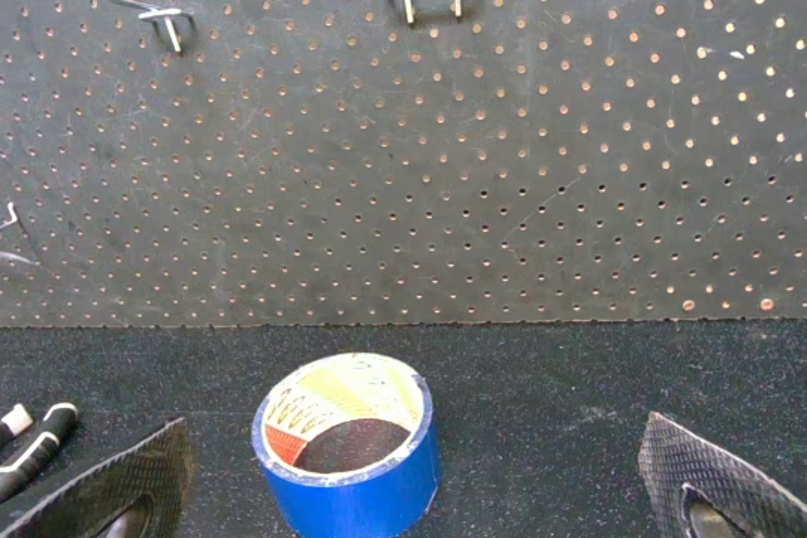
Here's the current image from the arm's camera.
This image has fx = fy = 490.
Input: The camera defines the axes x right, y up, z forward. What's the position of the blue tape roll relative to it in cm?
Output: (-2.2, -10.2, 21.8)
